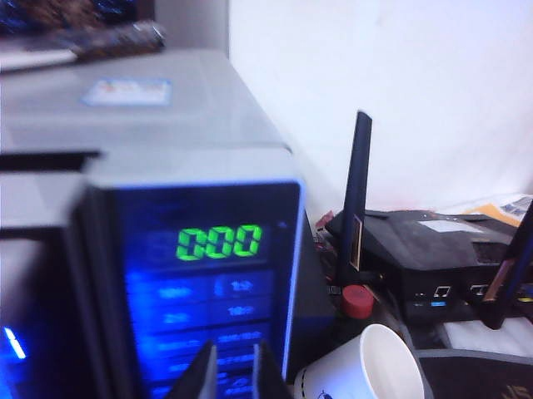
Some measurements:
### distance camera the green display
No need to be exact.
153 mm

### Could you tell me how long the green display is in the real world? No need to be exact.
33 mm

